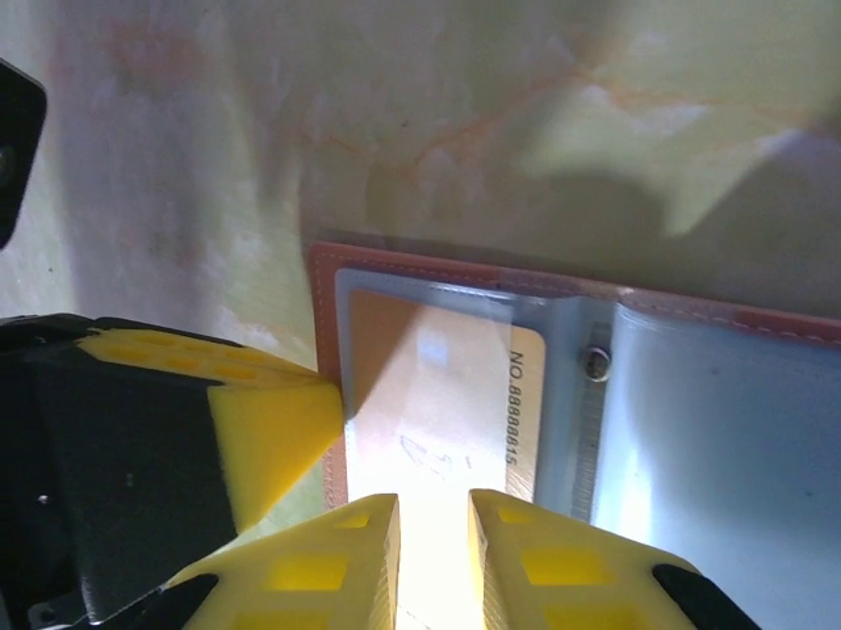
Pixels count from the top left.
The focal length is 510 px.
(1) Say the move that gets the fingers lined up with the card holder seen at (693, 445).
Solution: Right by 0.045 m; up by 0.015 m.
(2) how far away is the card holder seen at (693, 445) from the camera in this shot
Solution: 0.088 m.
